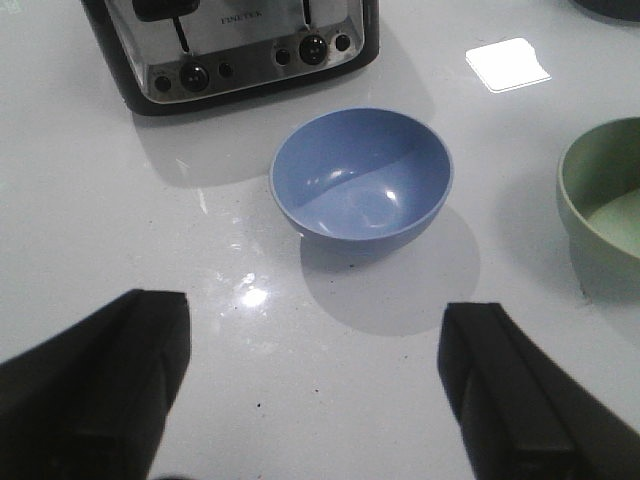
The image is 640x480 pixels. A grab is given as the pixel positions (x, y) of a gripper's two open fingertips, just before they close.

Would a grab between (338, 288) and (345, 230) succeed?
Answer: Yes

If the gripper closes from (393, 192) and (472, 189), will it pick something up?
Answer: Yes

